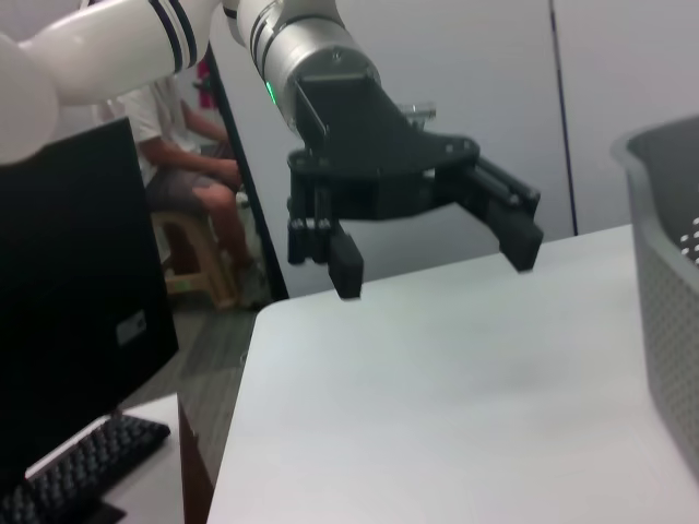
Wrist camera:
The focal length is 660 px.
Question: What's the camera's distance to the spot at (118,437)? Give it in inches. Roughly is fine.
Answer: 36in.

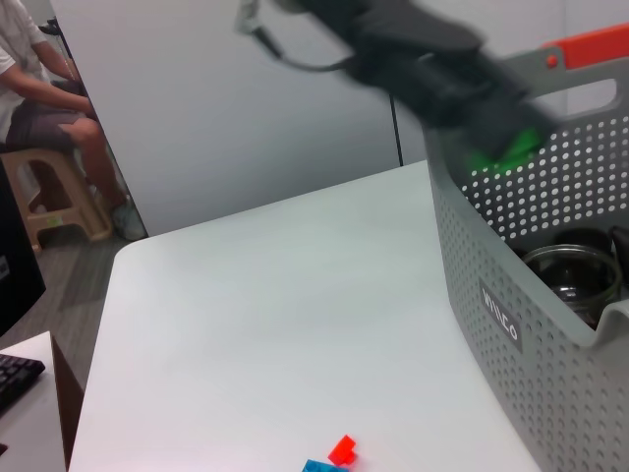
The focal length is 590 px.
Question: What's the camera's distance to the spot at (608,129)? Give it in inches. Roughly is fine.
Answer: 20in.

